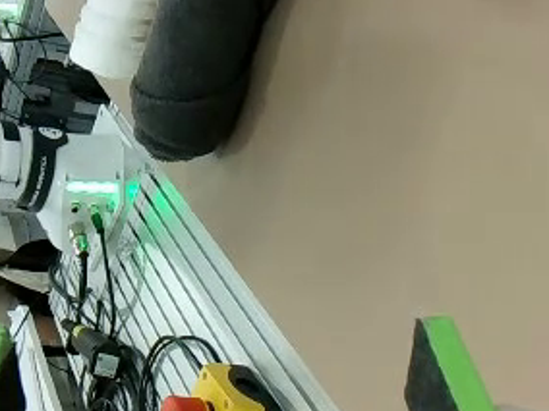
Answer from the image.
Query: If I'm looking through this camera, how far away is the point at (238,392) (cm)? Round it. Number only.
Result: 66
Query: Along the viewing direction, how far away is the point at (343,328) (cm)? Round it. Number only.
Result: 39
Query: depth of the point at (155,201) relative to the point at (238,101), how much more
Give it in cm. Round it. Number only.
Result: 43
Query: Report the depth value at the point at (418,257). Give it in cm. Round it. Number only.
Result: 35
